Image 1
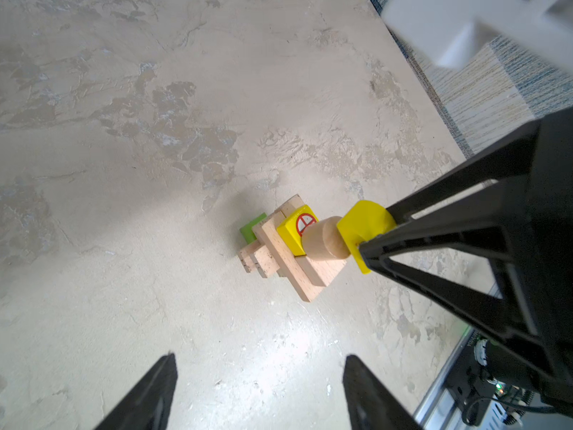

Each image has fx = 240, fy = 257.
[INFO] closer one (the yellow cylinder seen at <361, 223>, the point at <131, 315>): The yellow cylinder seen at <361, 223>
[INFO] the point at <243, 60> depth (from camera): 36.0 centimeters
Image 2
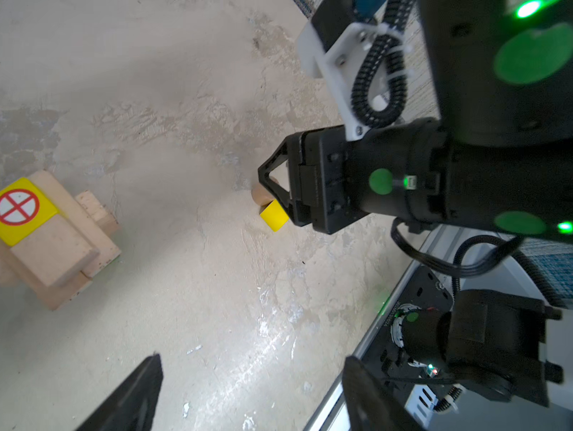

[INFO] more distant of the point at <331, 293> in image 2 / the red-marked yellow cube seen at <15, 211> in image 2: The point at <331, 293> in image 2
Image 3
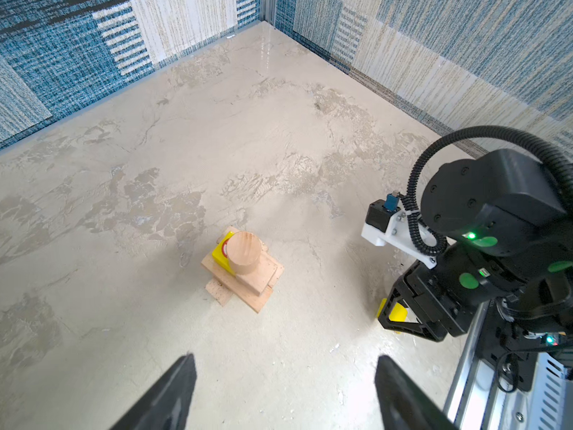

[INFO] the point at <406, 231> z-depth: 29.0 centimeters
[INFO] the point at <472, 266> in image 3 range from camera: 22.8 centimeters
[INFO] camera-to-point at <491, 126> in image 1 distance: 55.0 centimeters
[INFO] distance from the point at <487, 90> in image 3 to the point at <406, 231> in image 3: 40.0 centimeters
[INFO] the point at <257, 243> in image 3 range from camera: 21.0 centimeters
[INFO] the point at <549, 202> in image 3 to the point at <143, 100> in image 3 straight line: 57.5 centimeters
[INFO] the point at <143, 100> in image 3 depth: 46.0 centimeters
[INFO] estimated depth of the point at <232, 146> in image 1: 32.3 centimeters
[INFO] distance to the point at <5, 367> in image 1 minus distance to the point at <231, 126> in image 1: -14.1 centimeters
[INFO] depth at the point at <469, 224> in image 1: 8.7 centimeters
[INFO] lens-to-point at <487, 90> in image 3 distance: 47.1 centimeters
